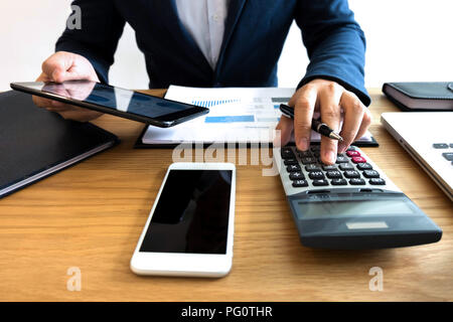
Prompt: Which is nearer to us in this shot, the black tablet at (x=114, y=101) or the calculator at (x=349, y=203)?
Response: The calculator.

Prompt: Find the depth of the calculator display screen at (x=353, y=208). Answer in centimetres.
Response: 30.0 centimeters.

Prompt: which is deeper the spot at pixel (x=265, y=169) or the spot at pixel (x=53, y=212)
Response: The spot at pixel (x=265, y=169).

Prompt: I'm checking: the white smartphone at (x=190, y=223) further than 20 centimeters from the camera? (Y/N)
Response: Y.

